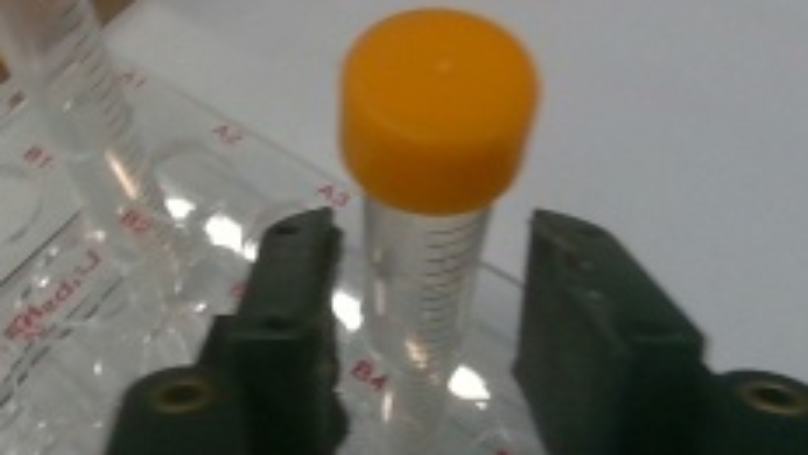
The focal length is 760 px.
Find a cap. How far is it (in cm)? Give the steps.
Location: (435, 75)
Edges: (427, 213), (447, 11)
Size in pixels = √((447 − 427)² + (213 − 11)²) = 203 px
Physical size ≈ 2.2 cm
Depth = focal length × physical size ÷ size in pixels = 760 × 2.2 ÷ 203 = 8.2 cm
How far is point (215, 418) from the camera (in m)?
0.067
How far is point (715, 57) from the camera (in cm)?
25.1
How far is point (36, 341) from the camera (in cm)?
11.9
